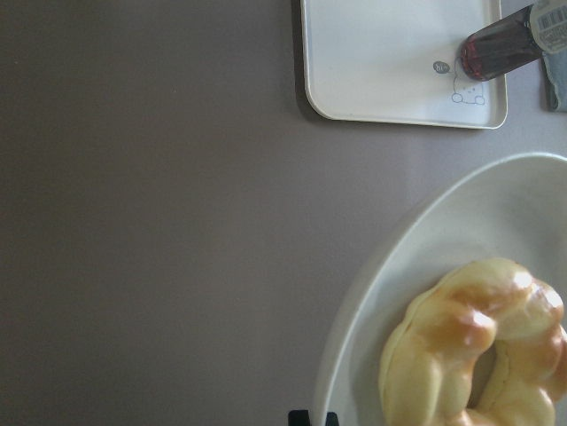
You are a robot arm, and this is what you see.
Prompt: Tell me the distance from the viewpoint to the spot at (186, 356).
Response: Approximately 0.386 m.

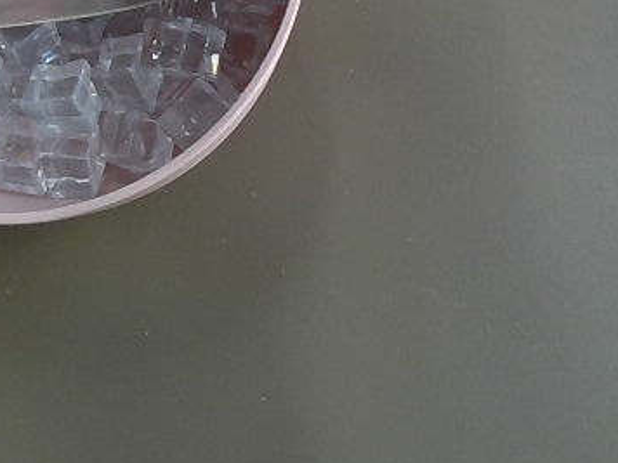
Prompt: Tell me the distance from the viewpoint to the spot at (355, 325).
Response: Approximately 0.346 m.

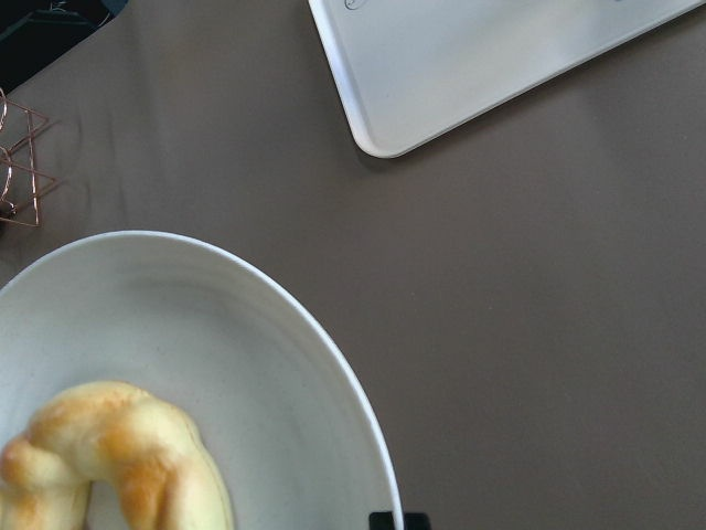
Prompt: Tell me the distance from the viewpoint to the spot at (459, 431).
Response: Approximately 0.368 m.

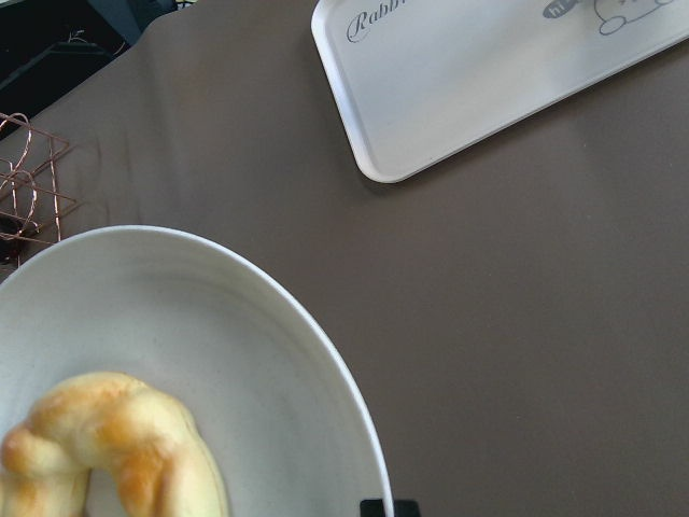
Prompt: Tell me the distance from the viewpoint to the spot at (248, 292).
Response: Approximately 0.188 m.

